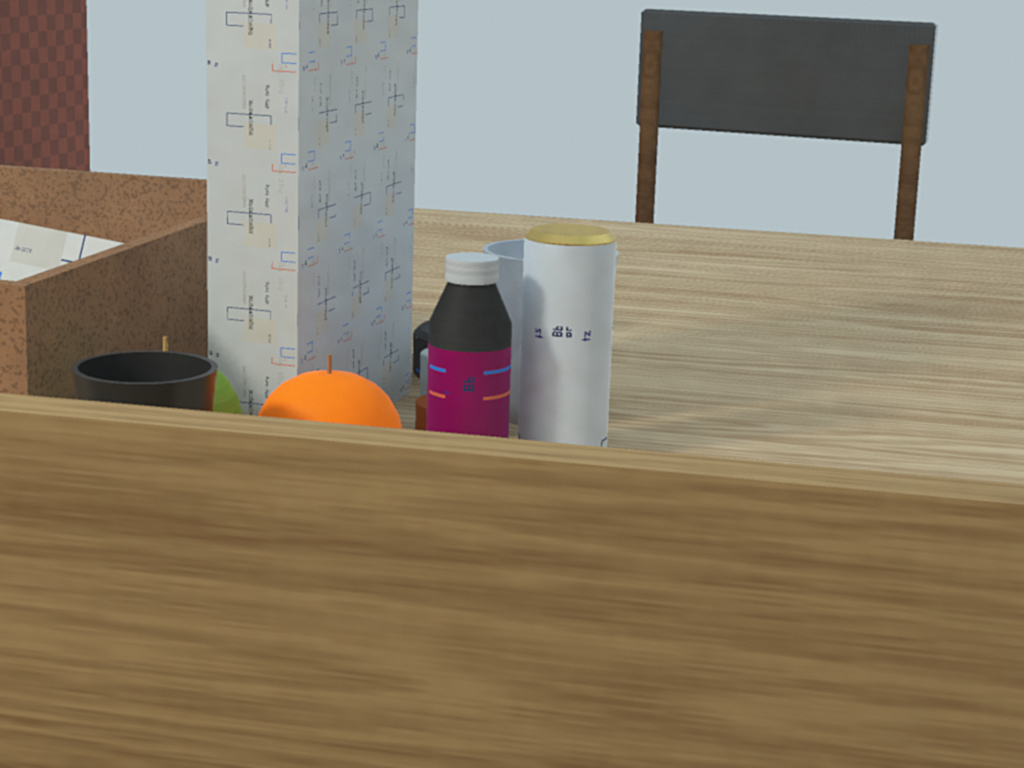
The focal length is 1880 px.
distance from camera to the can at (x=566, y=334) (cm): 107.1
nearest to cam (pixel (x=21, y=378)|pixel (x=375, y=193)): pixel (x=21, y=378)
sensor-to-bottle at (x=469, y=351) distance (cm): 104.3
